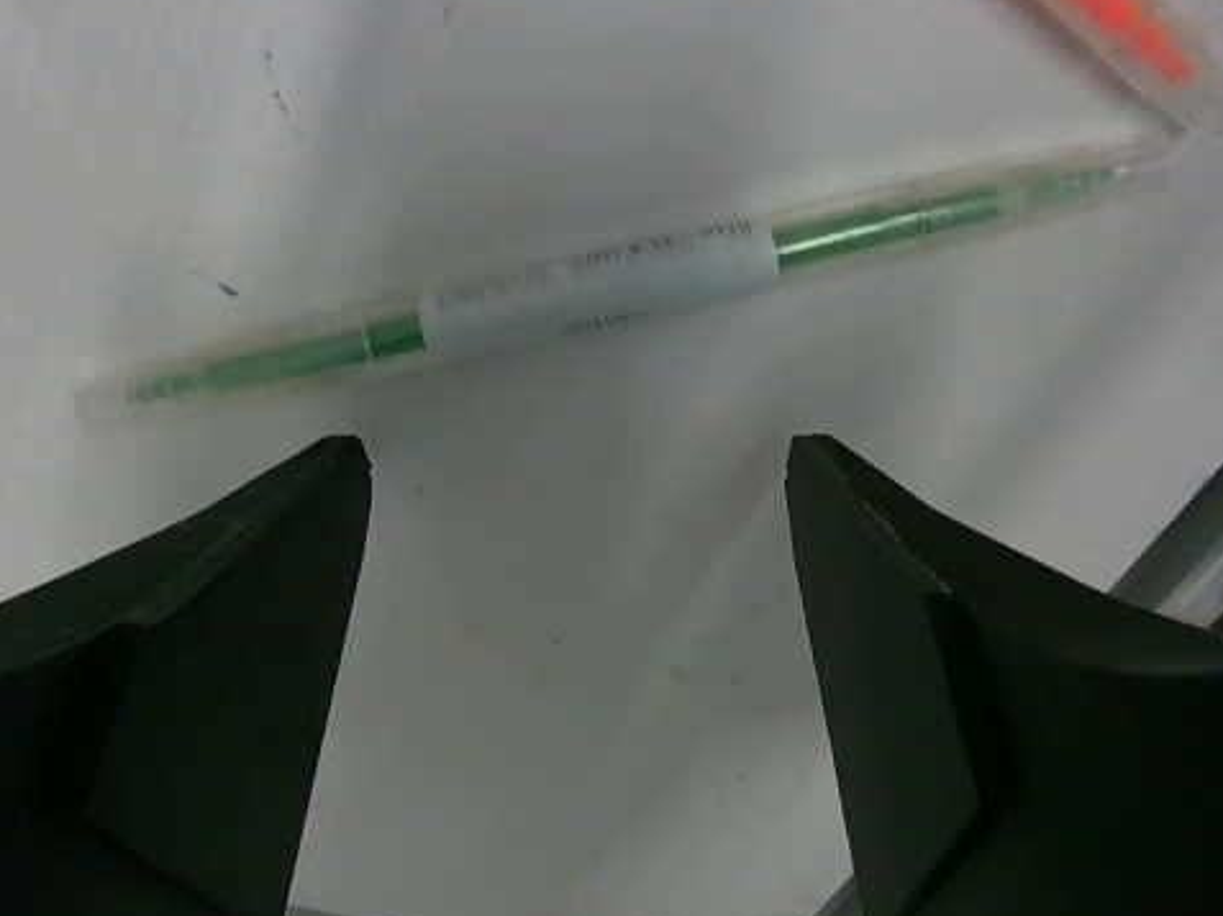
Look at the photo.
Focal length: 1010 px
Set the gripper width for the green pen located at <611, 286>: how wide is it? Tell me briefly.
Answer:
Close to 1.3 centimetres.
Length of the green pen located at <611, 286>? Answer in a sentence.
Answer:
I'd say 16.2 centimetres.
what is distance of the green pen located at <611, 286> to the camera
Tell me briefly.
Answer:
Around 14.6 centimetres.
